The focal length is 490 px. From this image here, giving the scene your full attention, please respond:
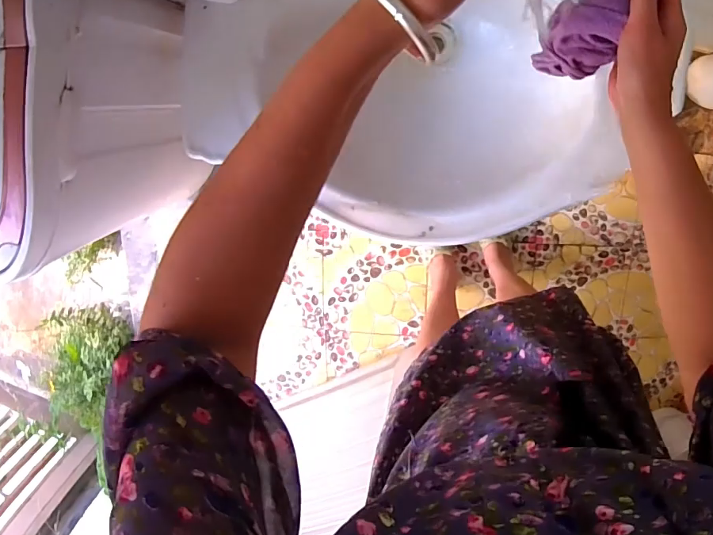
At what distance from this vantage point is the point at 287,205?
27.7 cm

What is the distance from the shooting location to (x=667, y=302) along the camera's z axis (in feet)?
1.077

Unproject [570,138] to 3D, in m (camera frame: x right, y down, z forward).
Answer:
(0.243, -0.148, 0.507)

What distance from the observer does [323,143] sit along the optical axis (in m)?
0.267

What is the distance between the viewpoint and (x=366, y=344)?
4.849ft

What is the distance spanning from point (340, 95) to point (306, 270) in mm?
1173

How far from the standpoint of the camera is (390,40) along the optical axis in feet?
0.779

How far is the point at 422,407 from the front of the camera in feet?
2.280

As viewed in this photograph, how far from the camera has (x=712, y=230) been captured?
291 mm

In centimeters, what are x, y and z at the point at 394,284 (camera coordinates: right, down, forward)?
(10.8, 4.8, 140.1)

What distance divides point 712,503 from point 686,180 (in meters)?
0.234

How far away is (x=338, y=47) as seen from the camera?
0.779 feet

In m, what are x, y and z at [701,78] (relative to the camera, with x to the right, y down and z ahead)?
(0.876, -0.485, 0.958)

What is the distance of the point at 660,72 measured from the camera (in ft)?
0.944
